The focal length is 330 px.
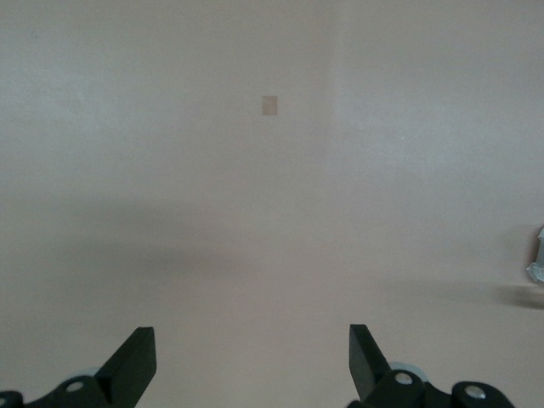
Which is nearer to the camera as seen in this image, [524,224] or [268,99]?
[268,99]

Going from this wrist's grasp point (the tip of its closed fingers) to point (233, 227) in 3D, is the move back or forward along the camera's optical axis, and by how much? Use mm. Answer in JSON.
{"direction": "forward", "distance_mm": 372}

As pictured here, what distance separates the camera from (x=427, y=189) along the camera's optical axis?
534mm

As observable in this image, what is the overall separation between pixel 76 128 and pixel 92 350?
1.224 feet

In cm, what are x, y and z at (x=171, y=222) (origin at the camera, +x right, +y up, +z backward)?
(-16.7, -2.4, -53.3)

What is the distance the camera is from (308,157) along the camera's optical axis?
0.523 meters

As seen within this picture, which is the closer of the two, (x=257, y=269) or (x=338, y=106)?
(x=338, y=106)

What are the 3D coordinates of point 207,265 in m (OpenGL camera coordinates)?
(-0.110, -0.096, -0.545)

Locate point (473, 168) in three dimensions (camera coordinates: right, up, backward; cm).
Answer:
(32.2, 6.3, -53.1)

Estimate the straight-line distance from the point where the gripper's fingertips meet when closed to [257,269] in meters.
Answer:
0.385

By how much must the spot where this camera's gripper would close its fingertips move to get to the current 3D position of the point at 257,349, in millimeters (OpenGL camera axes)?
(-18, -183, -403)

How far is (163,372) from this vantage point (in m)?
0.570

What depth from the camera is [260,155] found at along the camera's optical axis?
0.521 meters

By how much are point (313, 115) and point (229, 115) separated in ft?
0.430

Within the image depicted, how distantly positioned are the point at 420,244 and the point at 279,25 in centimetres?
41.4

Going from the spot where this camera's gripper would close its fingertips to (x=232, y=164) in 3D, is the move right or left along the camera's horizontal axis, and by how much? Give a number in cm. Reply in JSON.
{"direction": "left", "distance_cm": 5.6}

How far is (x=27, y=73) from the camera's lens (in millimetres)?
498

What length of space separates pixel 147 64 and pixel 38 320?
18.20 inches

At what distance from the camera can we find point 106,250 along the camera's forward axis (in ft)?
1.765

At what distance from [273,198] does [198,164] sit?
130mm

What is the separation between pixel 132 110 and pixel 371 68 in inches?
14.76

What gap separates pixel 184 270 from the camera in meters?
0.545

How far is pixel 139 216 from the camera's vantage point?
53.1cm

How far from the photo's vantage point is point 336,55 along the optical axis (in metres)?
0.501
